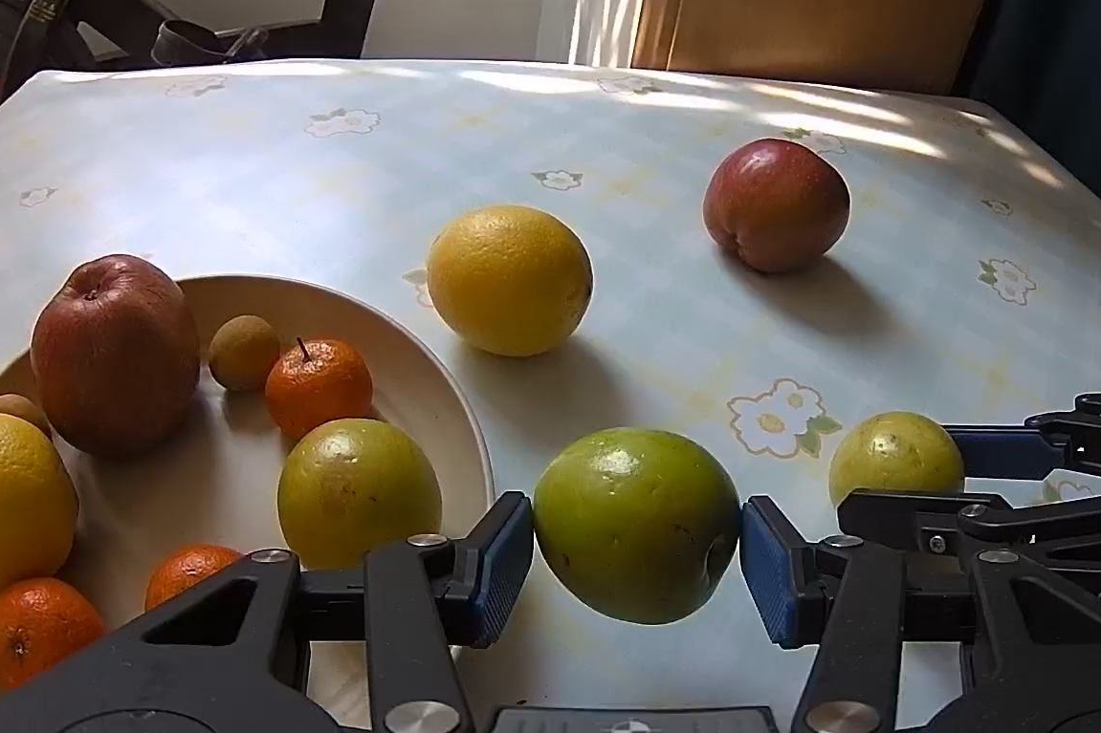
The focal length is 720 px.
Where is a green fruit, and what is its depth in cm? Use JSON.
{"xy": [637, 526], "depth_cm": 13.9}
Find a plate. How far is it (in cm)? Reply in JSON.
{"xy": [436, 401], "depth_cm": 22.4}
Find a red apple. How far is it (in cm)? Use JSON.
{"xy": [778, 205], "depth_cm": 30.9}
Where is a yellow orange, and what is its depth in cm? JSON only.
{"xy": [510, 279], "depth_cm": 23.9}
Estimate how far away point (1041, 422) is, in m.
0.218
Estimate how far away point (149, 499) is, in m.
0.189
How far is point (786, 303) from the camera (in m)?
0.328
